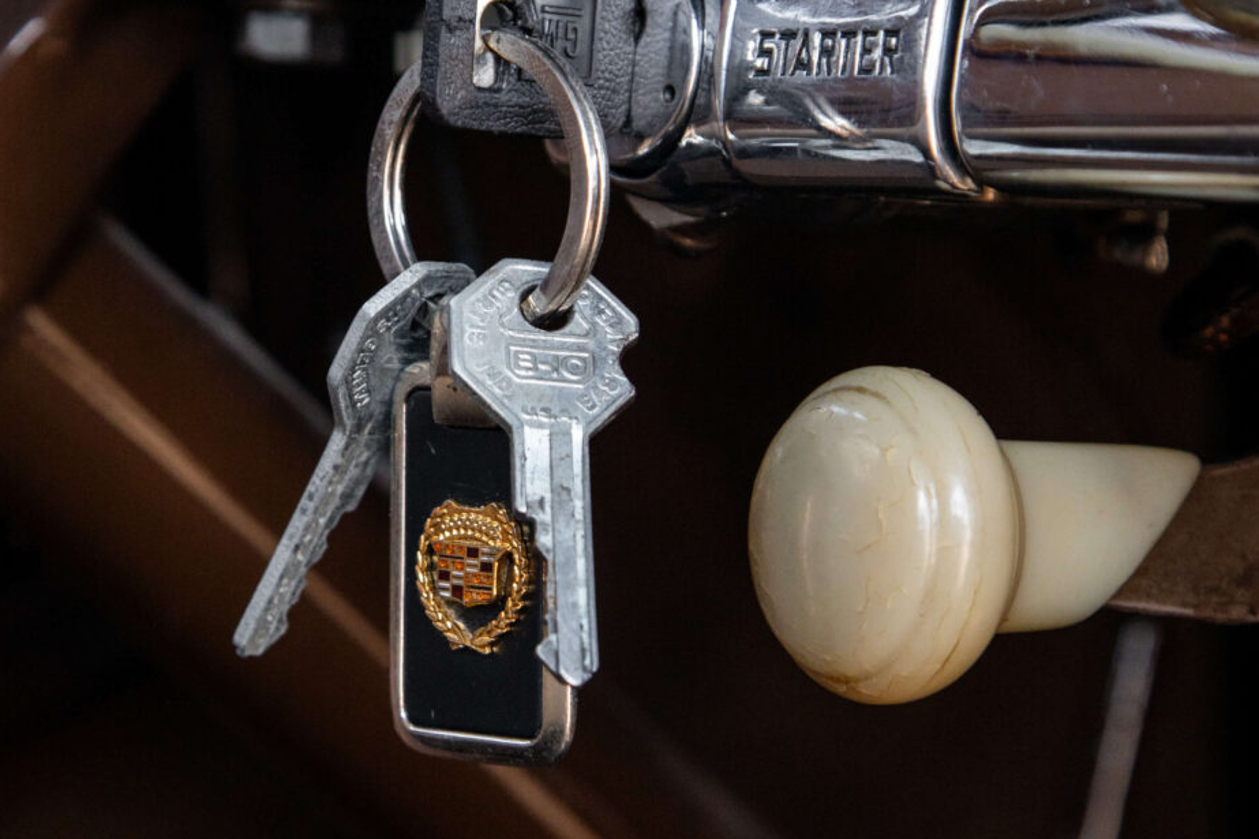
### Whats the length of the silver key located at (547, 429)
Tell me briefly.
2 inches, roughly.

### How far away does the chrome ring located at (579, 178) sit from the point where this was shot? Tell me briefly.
Maybe 14 inches.

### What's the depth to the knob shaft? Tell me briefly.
Approximately 14 inches.

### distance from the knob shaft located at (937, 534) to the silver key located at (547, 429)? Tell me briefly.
Best guess: 2 inches.

